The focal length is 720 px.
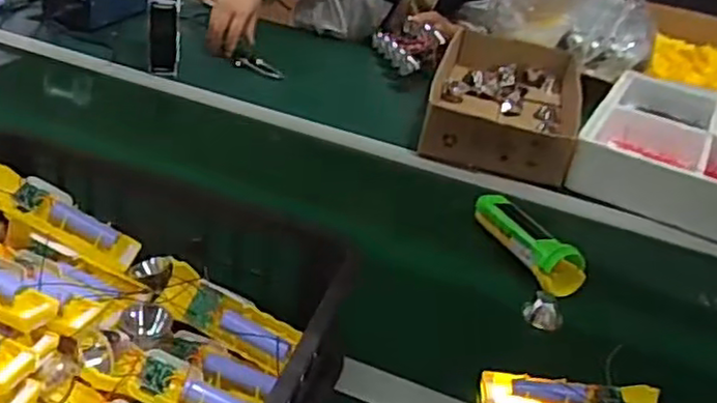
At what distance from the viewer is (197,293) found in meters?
0.633

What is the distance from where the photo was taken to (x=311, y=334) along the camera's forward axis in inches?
20.36

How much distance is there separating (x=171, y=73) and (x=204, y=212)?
580 millimetres

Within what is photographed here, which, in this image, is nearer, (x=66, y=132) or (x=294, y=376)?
(x=294, y=376)

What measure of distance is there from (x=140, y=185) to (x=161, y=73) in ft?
1.790

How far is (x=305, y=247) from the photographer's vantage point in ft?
2.045

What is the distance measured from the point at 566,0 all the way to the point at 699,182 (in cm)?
65.5

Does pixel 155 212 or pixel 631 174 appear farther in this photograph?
pixel 631 174

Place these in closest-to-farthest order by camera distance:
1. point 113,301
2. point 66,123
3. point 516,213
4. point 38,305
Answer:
point 38,305 → point 113,301 → point 516,213 → point 66,123

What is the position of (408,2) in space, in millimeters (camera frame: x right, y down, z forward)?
(97, -389, 1421)

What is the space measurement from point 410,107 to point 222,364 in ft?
2.473

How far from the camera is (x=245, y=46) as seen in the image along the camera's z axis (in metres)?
1.284

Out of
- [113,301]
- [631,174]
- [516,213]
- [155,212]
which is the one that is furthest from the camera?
[631,174]

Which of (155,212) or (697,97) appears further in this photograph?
(697,97)

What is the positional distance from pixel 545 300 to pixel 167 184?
1.379 feet

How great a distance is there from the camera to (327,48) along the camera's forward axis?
1.487m

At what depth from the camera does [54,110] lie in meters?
1.370

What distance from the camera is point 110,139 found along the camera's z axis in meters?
1.367

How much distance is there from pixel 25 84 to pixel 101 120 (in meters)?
0.177

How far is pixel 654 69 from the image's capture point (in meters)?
1.754

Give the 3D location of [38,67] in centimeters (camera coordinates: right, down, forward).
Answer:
(-61.5, -25.7, 134.9)

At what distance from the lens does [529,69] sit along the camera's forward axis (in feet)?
4.471

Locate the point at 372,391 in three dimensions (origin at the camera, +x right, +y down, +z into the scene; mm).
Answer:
(12, 172, 650)
